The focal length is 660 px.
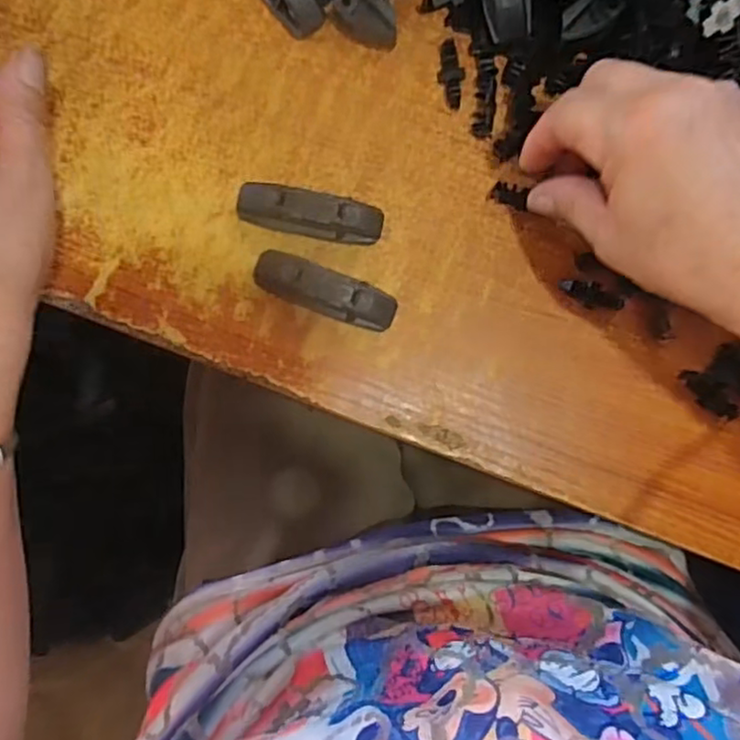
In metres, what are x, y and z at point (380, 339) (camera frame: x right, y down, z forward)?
(0.005, -0.016, 0.343)

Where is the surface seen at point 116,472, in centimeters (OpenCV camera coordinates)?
(-33.3, 13.5, 85.5)

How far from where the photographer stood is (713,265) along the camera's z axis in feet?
0.823

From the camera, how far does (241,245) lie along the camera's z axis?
0.341 m

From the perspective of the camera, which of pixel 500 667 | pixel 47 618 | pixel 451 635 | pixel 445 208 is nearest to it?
pixel 500 667

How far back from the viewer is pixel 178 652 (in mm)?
403

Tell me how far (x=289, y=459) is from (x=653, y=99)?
287mm

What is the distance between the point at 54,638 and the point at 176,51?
0.743 meters

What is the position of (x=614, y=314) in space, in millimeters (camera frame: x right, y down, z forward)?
(130, -30, 354)

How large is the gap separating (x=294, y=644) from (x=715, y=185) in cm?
29.7

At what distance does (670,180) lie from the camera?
0.246m

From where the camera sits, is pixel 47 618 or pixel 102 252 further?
pixel 47 618

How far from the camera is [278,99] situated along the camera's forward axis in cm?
34.6

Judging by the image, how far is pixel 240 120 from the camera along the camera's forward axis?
13.52 inches

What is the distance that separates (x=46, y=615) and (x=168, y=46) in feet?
2.350

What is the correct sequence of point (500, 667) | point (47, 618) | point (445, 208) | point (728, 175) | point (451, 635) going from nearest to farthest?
point (728, 175)
point (500, 667)
point (451, 635)
point (445, 208)
point (47, 618)

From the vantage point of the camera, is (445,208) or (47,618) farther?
(47,618)

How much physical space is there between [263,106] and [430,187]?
0.097 metres

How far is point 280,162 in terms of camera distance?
344mm

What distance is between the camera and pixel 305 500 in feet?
1.381

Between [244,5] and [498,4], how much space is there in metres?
0.131

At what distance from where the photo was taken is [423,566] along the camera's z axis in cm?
38.5

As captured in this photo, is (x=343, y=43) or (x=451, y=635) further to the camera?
(x=343, y=43)
